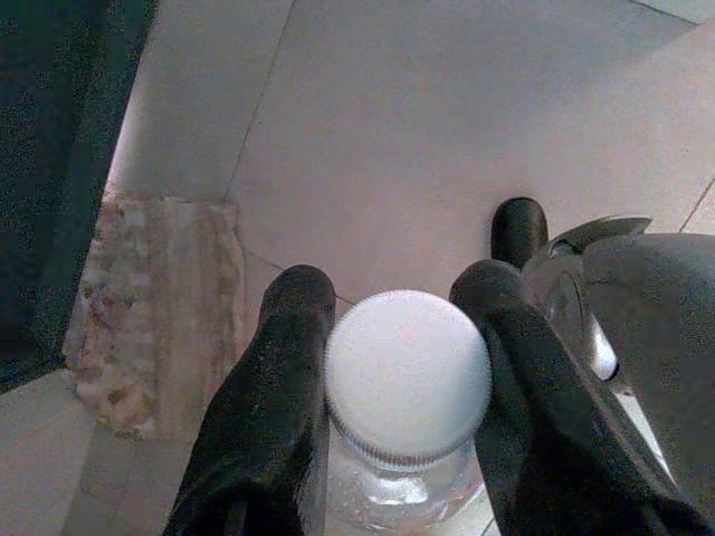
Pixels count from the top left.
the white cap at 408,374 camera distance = 7.1 centimeters
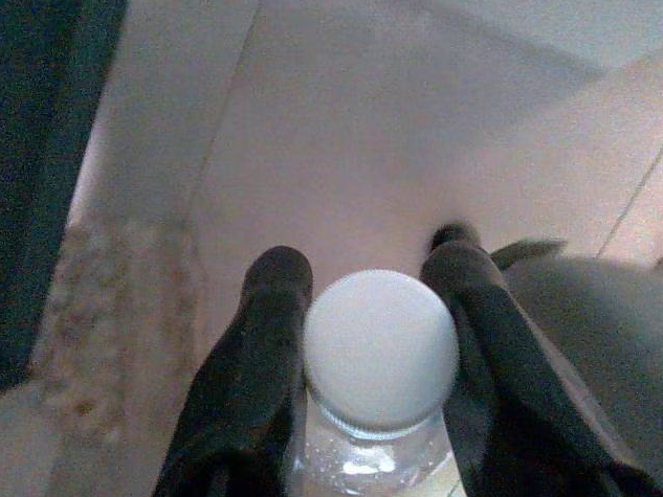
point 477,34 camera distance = 55.6 centimeters
